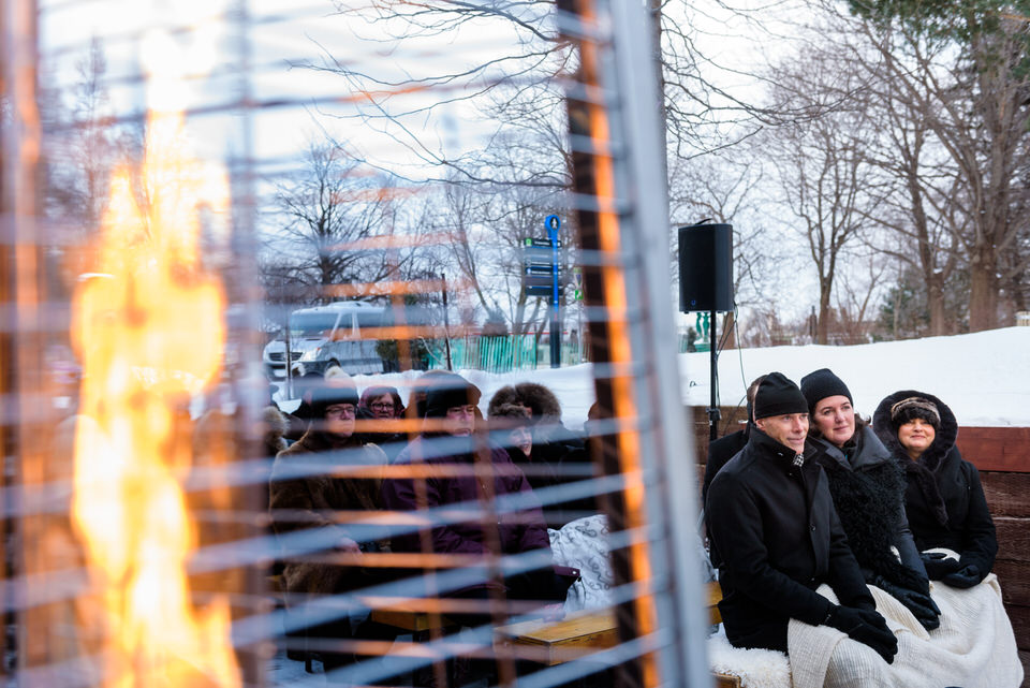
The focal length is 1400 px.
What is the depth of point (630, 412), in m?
2.738
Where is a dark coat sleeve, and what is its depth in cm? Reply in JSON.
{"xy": [754, 554], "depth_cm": 472.5}
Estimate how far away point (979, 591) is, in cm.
537.3
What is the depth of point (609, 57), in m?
2.719
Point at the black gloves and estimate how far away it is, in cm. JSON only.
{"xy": [865, 629], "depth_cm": 464.4}
